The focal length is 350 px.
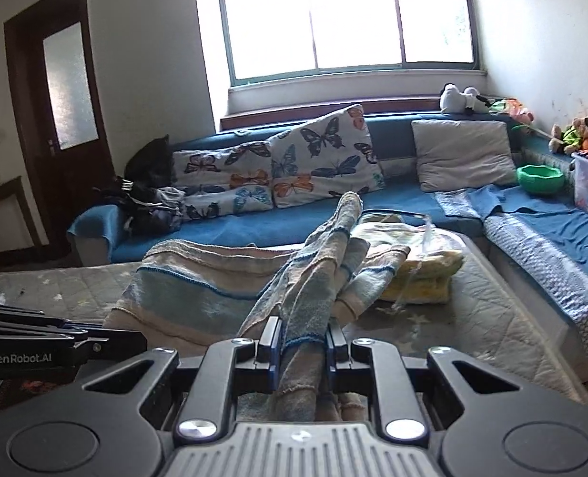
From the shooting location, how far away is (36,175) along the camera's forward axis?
2334 mm

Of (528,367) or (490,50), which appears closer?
(528,367)

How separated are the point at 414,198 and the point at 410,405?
1756 millimetres

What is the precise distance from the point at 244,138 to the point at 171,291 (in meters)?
1.905

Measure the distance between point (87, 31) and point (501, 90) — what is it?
3.098 metres

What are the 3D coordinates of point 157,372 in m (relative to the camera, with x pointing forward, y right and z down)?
(0.075, -0.032, 0.031)

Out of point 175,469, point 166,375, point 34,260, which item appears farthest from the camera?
point 34,260

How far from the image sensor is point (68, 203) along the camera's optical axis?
99.68 inches

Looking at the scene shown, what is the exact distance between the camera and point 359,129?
1875mm

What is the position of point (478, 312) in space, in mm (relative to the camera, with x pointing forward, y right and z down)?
(387, 226, 91)

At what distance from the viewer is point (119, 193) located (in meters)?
1.664

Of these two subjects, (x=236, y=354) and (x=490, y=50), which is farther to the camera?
(x=490, y=50)

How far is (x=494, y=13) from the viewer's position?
6.560 ft

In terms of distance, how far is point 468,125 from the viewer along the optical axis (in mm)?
1818

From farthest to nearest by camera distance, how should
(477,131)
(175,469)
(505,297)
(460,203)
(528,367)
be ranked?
(477,131)
(460,203)
(505,297)
(528,367)
(175,469)

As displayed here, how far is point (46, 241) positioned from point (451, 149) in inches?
123.81

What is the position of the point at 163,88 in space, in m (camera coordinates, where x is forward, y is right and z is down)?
(2.014, -0.838, -0.961)

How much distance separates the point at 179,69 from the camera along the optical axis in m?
1.968

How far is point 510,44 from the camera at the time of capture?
1.949 metres

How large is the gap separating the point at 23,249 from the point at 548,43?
14.314ft

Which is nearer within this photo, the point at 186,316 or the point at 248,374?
the point at 248,374

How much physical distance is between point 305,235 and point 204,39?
1.476 meters

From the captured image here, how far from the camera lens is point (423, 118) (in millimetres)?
1946
